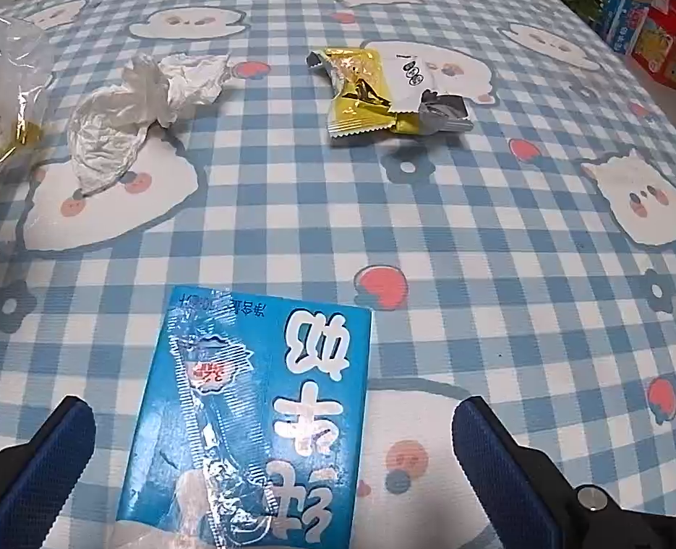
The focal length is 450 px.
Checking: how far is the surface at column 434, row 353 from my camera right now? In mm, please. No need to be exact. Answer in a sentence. The distance between the lens and the surface at column 434, row 353 is 179mm.
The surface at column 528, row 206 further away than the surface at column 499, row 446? Yes
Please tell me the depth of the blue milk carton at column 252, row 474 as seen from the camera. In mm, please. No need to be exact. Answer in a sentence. The distance from the camera to the blue milk carton at column 252, row 474 is 109mm.
